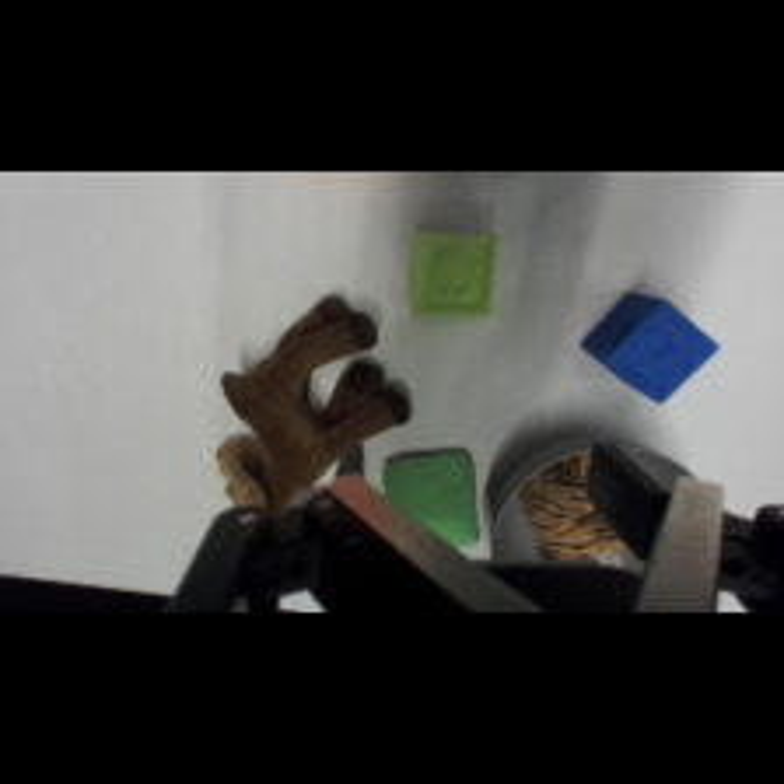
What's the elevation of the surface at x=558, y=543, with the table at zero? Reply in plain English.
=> It's 3.8 cm up.
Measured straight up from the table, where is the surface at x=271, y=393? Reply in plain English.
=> It's 5.2 cm up.
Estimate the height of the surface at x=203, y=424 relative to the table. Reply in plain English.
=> Its height is 0.0 cm.
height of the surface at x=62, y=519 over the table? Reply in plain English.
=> It's 0.0 cm up.
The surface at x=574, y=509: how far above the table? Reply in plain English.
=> Its height is 4.0 cm.
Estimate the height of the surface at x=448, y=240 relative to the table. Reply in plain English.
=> Its height is 4.9 cm.
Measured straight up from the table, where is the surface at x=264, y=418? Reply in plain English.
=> It's 5.2 cm up.
